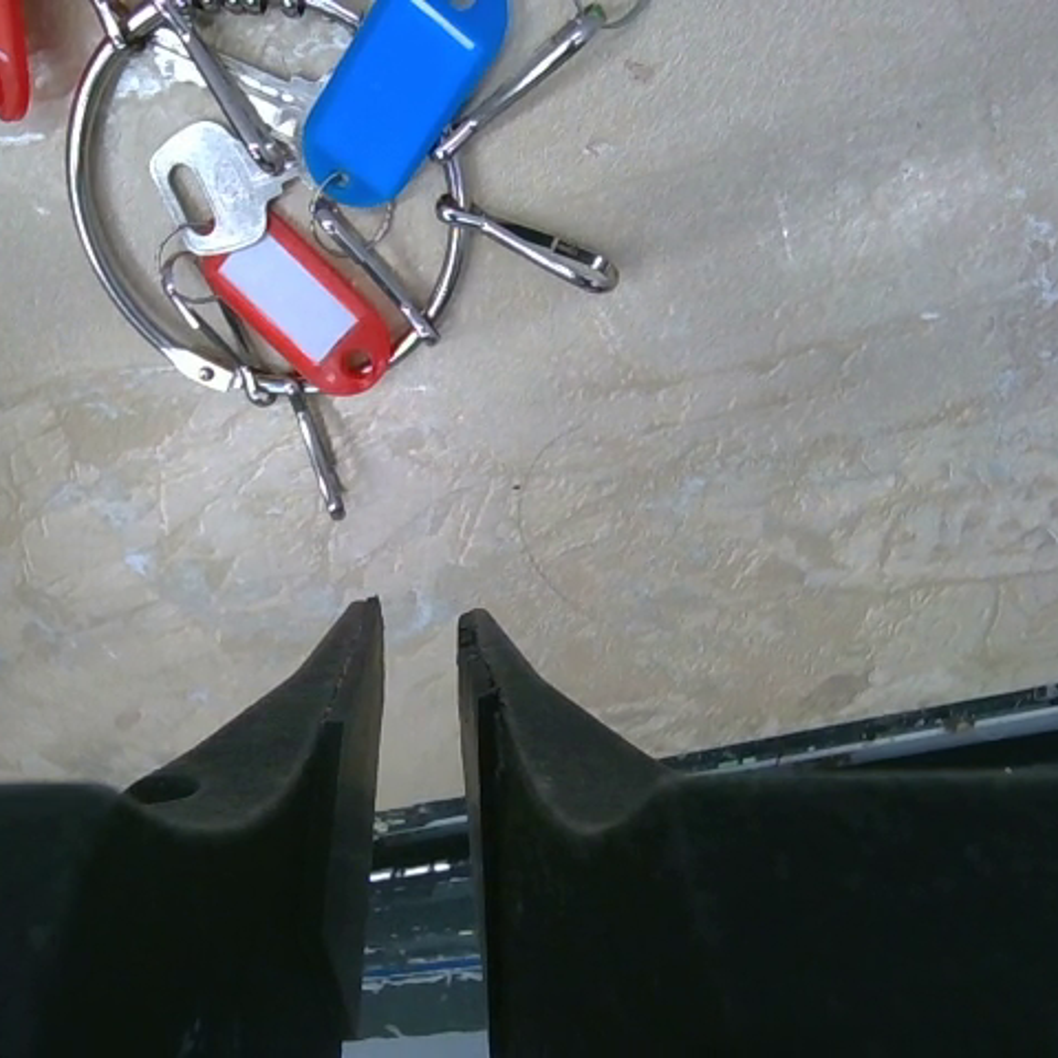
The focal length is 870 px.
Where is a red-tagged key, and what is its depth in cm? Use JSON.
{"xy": [278, 285], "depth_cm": 18.6}
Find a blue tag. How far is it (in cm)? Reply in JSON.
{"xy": [419, 56], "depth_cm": 15.3}
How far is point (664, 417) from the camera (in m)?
0.199
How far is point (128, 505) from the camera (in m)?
0.234
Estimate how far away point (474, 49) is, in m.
0.151
